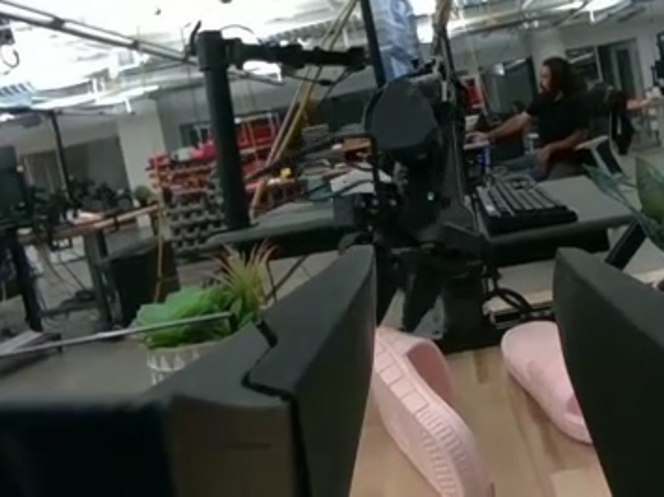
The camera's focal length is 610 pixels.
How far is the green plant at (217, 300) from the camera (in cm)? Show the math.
Real size ≈ 13.3 cm
Edge pixels: (149, 347), (268, 266)
Size in pixels = √((268 - 149)² + (347 - 266)²) = 144 px
Depth = focal length × real size / size in pixels = 610 × 13.3 / 144 = 56.3 cm
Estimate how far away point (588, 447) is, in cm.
41.9
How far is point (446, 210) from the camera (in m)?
0.573
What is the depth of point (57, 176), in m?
4.490
